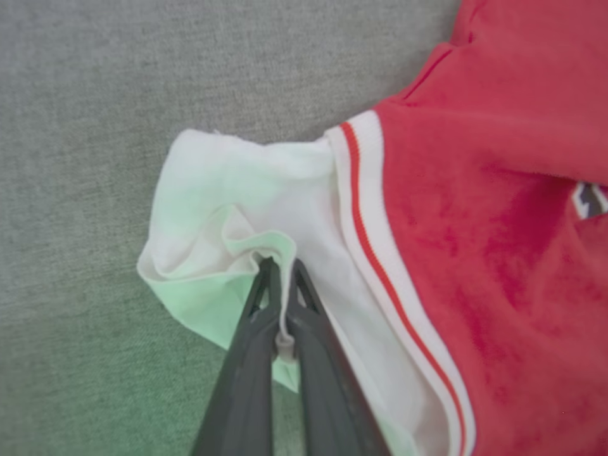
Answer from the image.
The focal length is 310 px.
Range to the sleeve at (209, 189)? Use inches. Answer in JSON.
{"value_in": 3.8}

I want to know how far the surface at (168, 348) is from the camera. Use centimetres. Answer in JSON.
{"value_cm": 9.8}

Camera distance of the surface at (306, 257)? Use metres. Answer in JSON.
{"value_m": 0.101}

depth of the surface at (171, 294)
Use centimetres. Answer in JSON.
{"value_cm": 9.4}

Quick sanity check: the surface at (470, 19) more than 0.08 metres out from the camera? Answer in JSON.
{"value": true}

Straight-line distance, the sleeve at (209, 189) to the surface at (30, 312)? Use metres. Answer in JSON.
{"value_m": 0.070}

